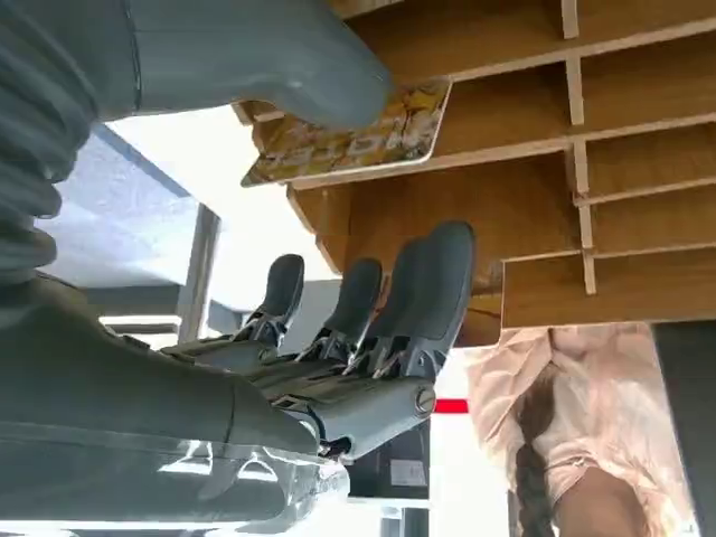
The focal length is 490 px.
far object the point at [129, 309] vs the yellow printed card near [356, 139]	The point at [129, 309].
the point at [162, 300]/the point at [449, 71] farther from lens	The point at [162, 300].
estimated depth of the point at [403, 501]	91cm.
